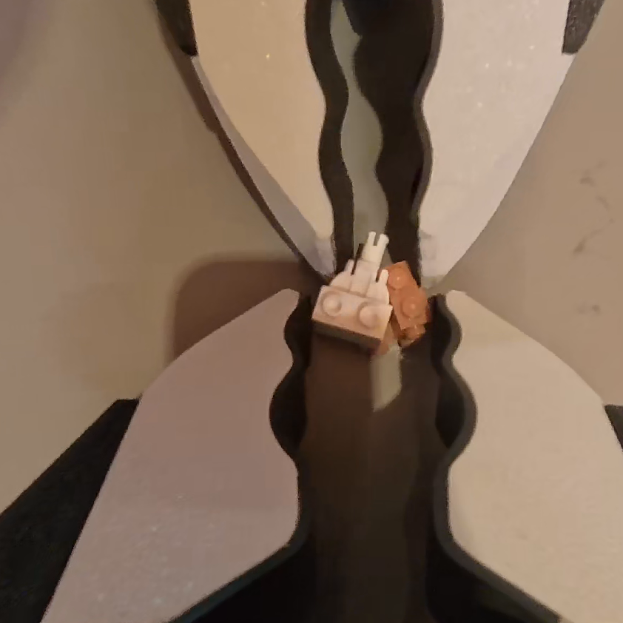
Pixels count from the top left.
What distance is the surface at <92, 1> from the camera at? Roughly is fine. Approximately 17 centimetres.
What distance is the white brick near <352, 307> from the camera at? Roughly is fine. Approximately 13 centimetres.
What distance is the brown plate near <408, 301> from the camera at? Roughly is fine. Approximately 13 centimetres.
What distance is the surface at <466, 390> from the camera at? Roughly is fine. Approximately 9 centimetres.
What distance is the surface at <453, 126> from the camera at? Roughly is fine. Approximately 11 centimetres.
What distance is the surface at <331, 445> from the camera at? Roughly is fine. Approximately 14 centimetres.
